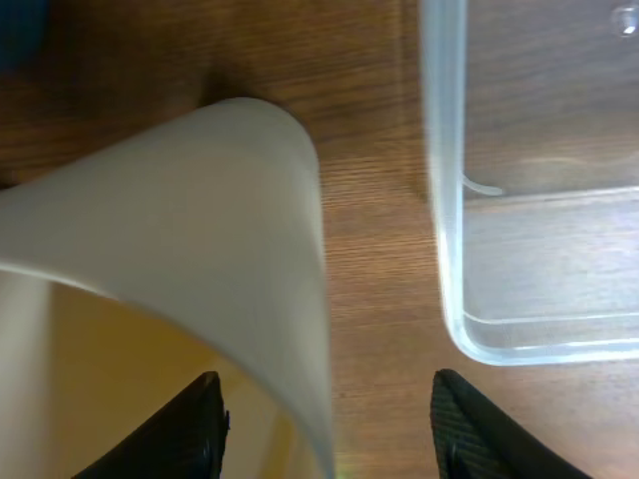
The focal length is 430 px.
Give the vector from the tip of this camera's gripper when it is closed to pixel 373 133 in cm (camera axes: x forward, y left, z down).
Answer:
(11.0, -2.4, -8.4)

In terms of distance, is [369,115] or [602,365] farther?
[602,365]

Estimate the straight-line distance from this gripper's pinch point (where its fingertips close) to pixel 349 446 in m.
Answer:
0.24

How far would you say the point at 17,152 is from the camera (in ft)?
0.72

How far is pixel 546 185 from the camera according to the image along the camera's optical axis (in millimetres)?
213

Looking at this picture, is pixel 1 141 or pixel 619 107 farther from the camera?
pixel 1 141

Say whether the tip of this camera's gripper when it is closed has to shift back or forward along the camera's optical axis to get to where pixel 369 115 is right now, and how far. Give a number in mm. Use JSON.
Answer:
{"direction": "forward", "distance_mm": 106}

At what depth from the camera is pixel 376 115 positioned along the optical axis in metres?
0.20

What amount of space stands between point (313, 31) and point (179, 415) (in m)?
0.17

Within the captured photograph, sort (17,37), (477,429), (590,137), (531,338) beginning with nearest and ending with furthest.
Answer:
(477,429) → (17,37) → (590,137) → (531,338)

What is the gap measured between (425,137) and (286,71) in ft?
0.23

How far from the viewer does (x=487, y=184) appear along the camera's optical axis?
0.703 feet

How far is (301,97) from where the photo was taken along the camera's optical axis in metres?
0.20

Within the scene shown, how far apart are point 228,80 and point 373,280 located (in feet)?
0.42

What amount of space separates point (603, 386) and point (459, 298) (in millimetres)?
124

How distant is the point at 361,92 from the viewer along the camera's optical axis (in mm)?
197

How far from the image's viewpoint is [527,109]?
0.20m

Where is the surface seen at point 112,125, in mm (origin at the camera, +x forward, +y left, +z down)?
(210, 99, -55)

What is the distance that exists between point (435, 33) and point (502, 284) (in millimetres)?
138

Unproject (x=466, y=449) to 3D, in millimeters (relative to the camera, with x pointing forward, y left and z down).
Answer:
(73, -25, 36)

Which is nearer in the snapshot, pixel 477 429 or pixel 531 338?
pixel 477 429

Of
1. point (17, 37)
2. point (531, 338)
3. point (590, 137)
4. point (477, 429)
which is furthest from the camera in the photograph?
point (531, 338)

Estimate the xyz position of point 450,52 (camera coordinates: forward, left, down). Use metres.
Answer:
(0.188, -0.058, -0.082)

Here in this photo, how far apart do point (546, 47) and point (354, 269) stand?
0.459 ft

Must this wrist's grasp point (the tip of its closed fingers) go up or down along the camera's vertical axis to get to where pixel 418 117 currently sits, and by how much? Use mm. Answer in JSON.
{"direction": "up", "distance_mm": 91}

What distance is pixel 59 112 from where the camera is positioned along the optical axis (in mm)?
208

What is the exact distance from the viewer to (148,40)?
0.629 feet
